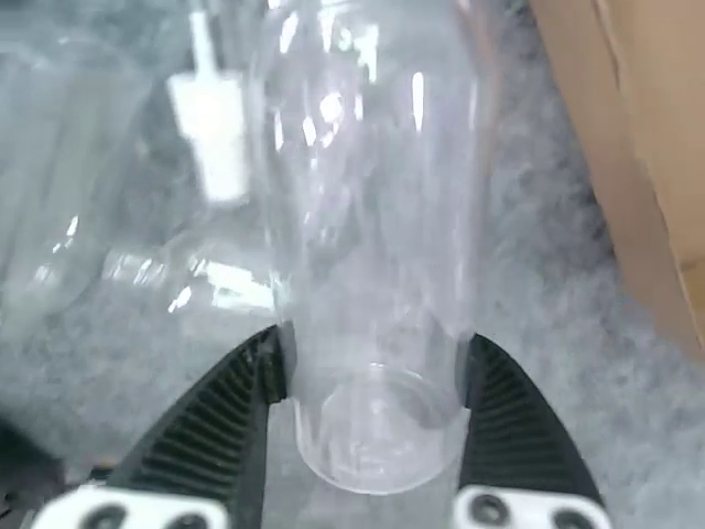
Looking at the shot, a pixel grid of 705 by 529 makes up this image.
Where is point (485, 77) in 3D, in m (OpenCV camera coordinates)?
(0.046, -0.062, 0.169)

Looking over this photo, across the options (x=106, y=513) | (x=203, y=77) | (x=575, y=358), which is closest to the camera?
(x=106, y=513)

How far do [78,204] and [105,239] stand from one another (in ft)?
0.054

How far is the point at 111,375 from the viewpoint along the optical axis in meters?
0.231

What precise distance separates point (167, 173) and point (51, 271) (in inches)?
2.72

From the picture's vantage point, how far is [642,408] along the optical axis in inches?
9.33

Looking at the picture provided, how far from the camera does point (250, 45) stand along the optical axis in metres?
0.164

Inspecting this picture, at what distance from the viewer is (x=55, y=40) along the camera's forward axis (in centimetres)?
17.2

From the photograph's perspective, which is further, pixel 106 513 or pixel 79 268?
pixel 79 268

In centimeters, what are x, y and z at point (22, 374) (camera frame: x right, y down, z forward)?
(-15.0, 5.2, 23.1)

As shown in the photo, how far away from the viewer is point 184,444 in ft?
0.295

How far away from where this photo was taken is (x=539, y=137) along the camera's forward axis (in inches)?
7.12

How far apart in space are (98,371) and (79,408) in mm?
26

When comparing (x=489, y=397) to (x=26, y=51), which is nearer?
(x=489, y=397)

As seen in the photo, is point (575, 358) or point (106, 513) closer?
point (106, 513)

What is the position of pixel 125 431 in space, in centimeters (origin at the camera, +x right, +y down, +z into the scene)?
(-10.9, 8.3, 24.6)

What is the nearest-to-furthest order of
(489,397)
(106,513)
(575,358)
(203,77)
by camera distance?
(106,513) → (489,397) → (203,77) → (575,358)

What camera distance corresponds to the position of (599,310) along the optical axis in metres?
0.213

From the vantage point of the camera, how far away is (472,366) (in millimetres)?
119

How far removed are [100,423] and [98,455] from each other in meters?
0.022

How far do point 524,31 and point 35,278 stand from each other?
0.690 ft

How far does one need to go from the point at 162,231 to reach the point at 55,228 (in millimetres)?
42

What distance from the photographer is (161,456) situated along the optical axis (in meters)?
0.086
